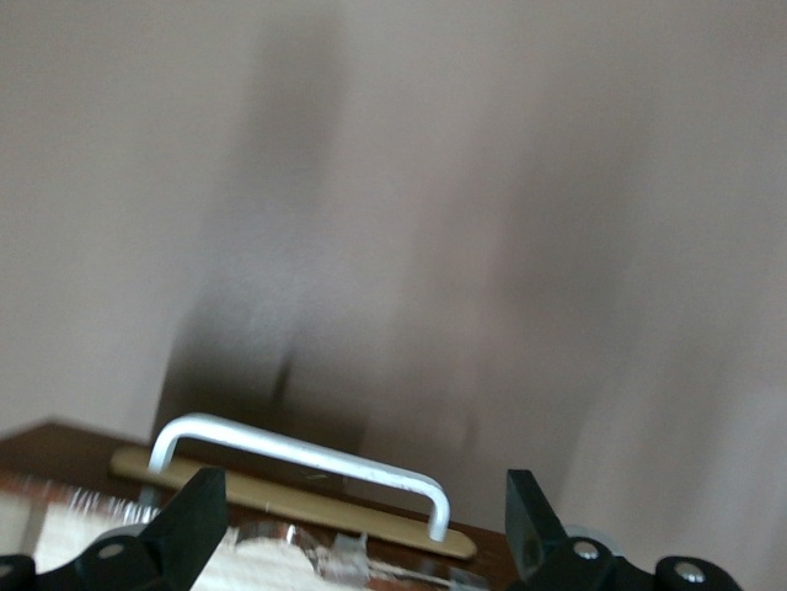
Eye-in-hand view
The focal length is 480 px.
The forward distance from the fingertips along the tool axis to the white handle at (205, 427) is 3.7in.
